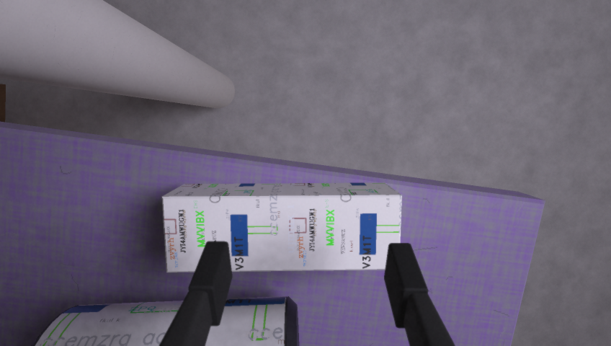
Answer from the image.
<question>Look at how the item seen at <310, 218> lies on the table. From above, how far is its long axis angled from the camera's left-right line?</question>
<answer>roughly 0°</answer>
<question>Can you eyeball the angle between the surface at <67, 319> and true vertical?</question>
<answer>roughly 4°</answer>
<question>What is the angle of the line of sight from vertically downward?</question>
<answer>roughly 8°</answer>
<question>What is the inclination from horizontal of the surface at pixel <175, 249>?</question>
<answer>roughly 0°</answer>
